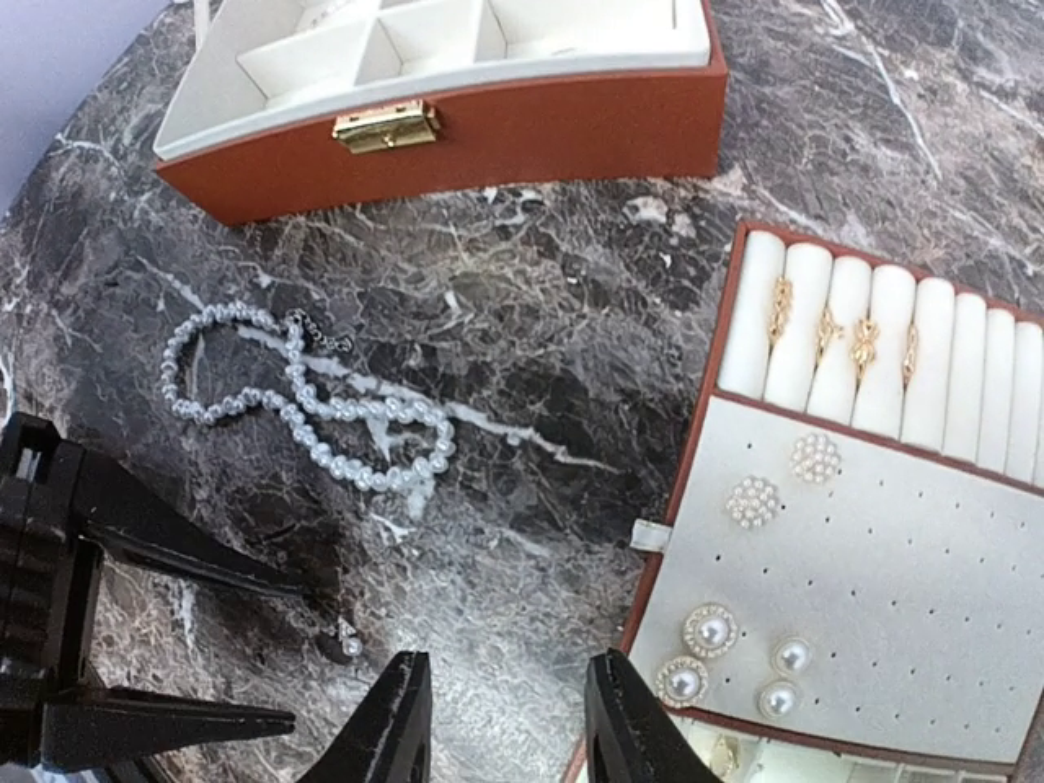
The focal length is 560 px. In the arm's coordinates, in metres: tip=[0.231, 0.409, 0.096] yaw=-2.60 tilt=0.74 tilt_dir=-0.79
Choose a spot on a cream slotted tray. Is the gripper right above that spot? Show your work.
Cream slotted tray: pixel (881, 571)
Going straight down, the gripper lands at: (564, 618)
Error right in the image ~ 0.097 m
Error up in the image ~ 0.009 m
Image right, in the arm's axes = (cos(yaw), sin(yaw)) = (cos(-2.60), sin(-2.60)) = (-0.857, -0.516)
Image up, in the arm's axes = (-sin(yaw), cos(yaw)) = (0.516, -0.857)
Move = error right * image right + error up * image up = 0.097 * (-0.857, -0.516) + 0.009 * (0.516, -0.857) = (-0.078, -0.058) m
Goal = tip + move = (0.231, 0.409) + (-0.078, -0.058) = (0.153, 0.351) m
Distance to move = sqrt((-0.078)**2 + (-0.058)**2) = 0.097 m
Lined up (within 0.02 m)? 0.097 >= 0.02, so no
